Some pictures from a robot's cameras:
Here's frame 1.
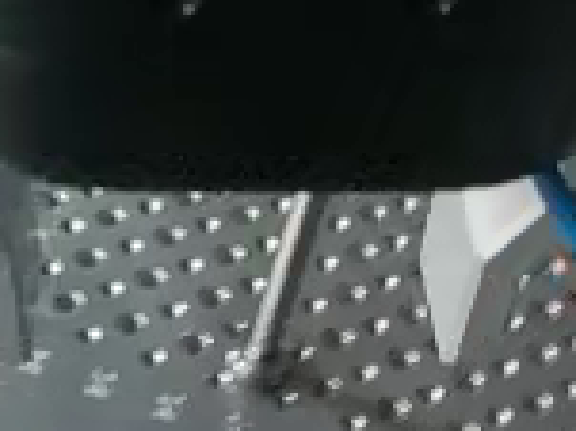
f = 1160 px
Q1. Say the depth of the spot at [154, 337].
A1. Roughly 13.3 inches

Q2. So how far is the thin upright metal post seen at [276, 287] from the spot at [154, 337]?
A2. Roughly 1.9 inches

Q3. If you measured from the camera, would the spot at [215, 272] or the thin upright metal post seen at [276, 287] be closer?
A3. The thin upright metal post seen at [276, 287]

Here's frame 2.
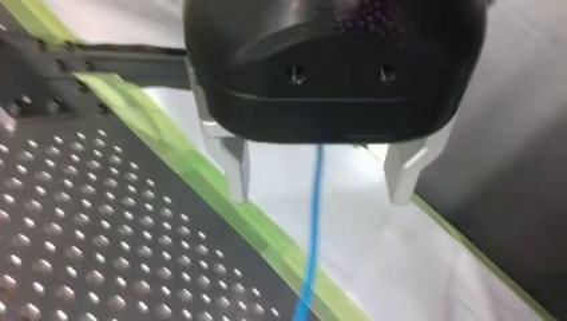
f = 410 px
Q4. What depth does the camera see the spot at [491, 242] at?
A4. Roughly 26.8 inches

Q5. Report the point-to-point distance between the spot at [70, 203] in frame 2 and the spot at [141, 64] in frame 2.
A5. Roughly 10.0 inches

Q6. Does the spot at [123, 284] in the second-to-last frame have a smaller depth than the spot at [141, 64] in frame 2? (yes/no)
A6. Yes

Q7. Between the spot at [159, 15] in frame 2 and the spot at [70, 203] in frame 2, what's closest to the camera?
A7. The spot at [70, 203] in frame 2

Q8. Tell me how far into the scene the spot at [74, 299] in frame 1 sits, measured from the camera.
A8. Roughly 13.4 inches

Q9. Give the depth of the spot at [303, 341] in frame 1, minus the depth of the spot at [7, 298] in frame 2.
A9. 5.7 inches

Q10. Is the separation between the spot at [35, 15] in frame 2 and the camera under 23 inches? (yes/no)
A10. Yes

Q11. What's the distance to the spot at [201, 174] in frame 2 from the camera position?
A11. Roughly 14.9 inches

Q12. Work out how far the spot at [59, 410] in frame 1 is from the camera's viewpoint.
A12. Roughly 12.2 inches

